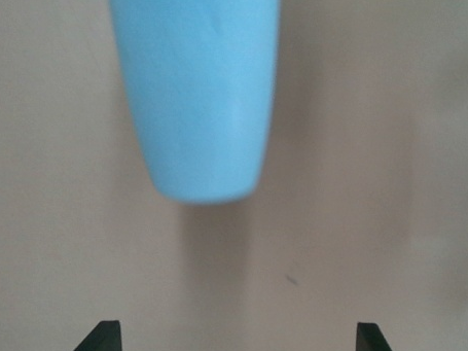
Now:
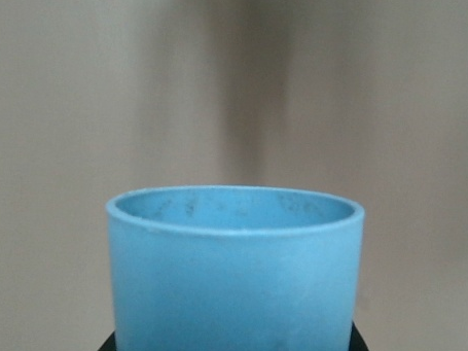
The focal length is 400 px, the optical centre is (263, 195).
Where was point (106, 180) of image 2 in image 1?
[61, 163]
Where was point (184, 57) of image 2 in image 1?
hidden
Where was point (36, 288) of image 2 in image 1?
out of view
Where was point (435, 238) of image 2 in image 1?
[353, 228]
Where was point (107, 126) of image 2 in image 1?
[65, 114]
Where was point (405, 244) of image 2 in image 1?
[328, 232]
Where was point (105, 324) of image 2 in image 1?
[51, 299]
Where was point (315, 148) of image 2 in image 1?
hidden
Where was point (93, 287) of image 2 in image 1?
[41, 263]
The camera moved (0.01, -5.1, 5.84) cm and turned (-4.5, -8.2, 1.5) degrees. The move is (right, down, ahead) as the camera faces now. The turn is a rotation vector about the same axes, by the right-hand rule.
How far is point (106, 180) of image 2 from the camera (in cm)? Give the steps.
Match in image 1: (61, 163)
Lens distortion: small
Without the rotation = (61, 163) rotated by (4.5, 8.2, -1.5) degrees = (126, 138)
Disparity in y = 138 - 180 = -42 px
Pixels from centre = 138 - 195 = -57 px
Depth = (focal length * move down - pixels from centre * move ahead) / disparity = (400 * (-5.1) - (-57) * 5.84) / (-42) = (-2040 - (-332.88)) / (-42) = -1707.12 / (-42) = 40.6 cm
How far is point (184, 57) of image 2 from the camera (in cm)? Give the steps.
Match in image 1: hidden, so can't triangulate
Estimated depth ~ 41.0 cm
